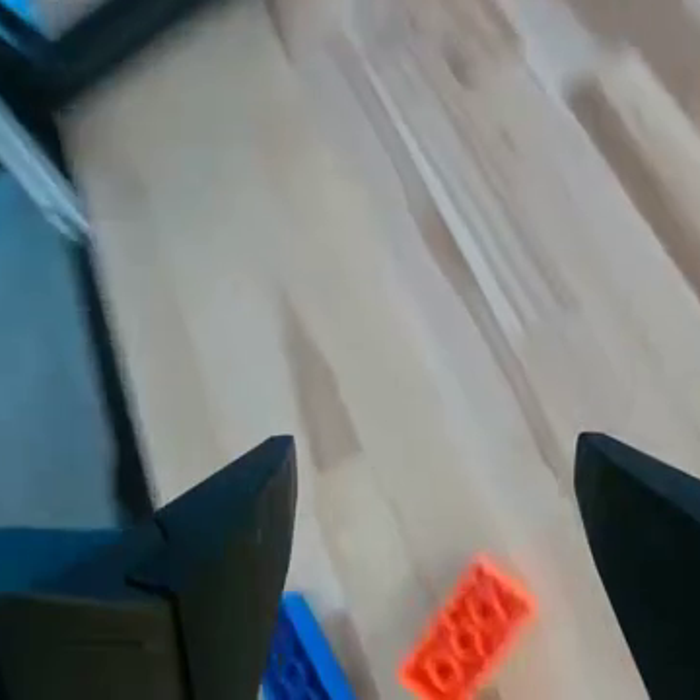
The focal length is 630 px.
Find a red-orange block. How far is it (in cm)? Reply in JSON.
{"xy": [485, 613], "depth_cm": 27.7}
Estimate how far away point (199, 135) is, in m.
0.438
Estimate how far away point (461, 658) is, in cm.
27.4
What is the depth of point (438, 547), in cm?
30.8
